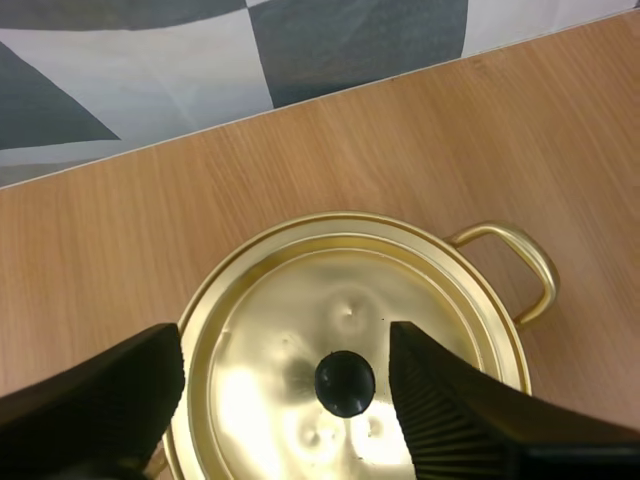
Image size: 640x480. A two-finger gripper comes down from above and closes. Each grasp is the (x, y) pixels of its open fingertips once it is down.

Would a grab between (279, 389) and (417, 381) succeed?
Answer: Yes

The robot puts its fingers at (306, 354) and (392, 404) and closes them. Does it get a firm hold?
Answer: Yes

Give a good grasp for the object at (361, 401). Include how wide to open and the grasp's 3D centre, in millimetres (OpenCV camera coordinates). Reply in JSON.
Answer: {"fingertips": [[321, 334], [375, 433]], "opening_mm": 49, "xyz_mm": [9, 65, 177]}

